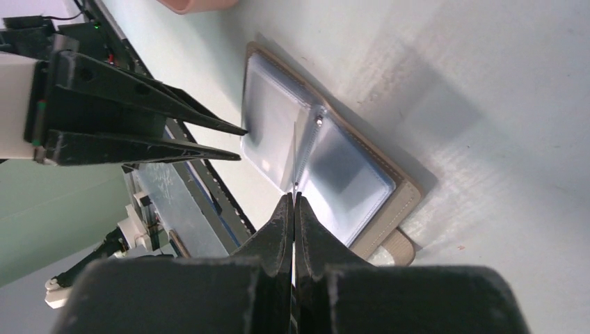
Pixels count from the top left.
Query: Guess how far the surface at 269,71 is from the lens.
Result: 7.8 inches
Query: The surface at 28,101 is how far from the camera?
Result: 6.9 inches
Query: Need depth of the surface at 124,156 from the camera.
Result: 8.0 inches
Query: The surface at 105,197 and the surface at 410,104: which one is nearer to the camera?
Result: The surface at 410,104
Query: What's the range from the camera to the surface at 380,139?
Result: 6.7 inches
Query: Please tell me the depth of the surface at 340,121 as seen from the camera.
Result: 7.1 inches
